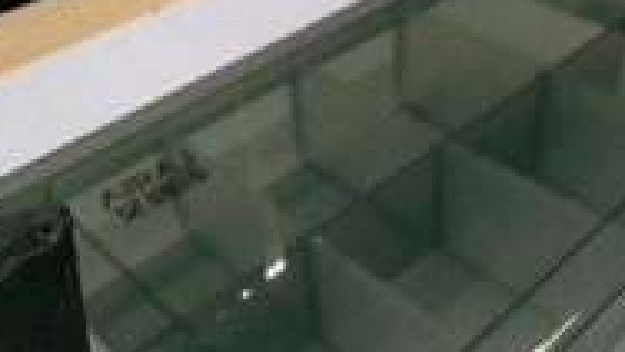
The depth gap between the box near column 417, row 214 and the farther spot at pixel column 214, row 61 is 11.9 centimetres.
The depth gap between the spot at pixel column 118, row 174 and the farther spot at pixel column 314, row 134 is 4.9 centimetres.
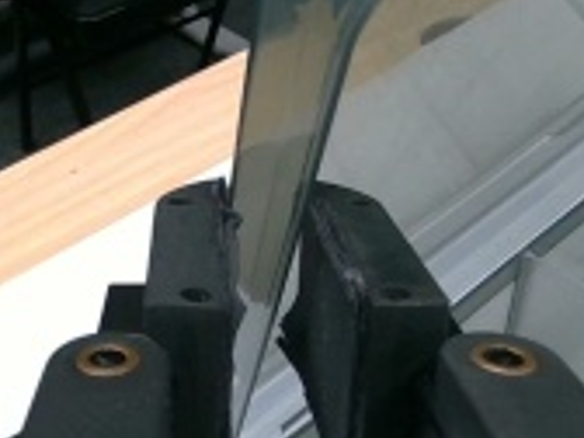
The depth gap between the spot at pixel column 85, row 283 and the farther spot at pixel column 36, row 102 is 135.7 centimetres.
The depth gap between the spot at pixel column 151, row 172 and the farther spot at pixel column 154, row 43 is 146.1 centimetres.
